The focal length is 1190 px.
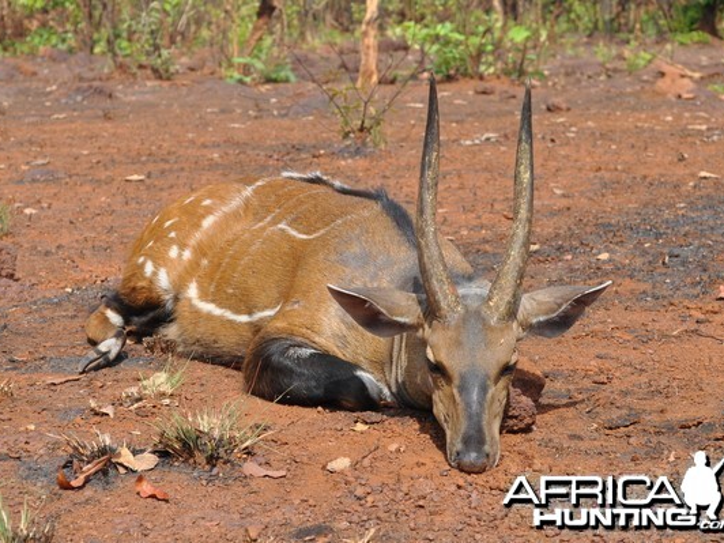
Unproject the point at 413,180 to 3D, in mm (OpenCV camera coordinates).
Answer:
(441, -789, 10296)

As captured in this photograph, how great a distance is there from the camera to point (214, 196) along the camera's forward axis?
6.84 m

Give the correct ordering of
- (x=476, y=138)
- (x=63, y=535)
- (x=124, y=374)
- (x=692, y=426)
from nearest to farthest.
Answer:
(x=63, y=535)
(x=692, y=426)
(x=124, y=374)
(x=476, y=138)

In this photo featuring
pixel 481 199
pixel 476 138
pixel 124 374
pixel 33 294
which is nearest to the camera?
pixel 124 374

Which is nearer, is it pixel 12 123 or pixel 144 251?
pixel 144 251

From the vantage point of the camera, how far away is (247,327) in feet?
20.1

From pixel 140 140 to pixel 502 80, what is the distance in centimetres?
555

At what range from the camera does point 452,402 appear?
4.56 meters

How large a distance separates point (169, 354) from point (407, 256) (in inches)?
56.0

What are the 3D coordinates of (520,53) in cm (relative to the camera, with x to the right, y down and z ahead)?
(223, -306, 1677)

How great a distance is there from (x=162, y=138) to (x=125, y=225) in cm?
375

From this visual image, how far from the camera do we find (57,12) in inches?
955

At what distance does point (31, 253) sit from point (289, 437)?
413cm

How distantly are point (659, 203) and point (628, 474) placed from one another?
509 cm

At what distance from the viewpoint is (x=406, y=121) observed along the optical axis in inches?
521

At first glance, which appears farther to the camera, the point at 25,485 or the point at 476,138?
the point at 476,138

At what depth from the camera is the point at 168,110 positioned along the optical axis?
14539 mm

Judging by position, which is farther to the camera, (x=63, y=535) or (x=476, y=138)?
(x=476, y=138)

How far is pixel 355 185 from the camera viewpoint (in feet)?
32.9

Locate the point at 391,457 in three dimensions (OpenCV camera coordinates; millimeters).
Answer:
(113, 718, 4580)

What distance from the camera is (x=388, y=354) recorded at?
533cm

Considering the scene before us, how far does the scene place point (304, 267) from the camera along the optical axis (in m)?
5.86

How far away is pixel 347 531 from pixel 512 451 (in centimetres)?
91
